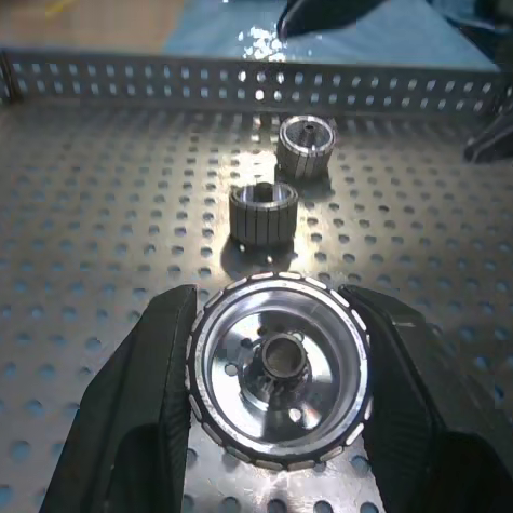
Seen from the camera, the metal roller near (306, 135) lies at a depth of 27 cm.
The breadth of the metal roller near (306, 135) is about 3 cm.
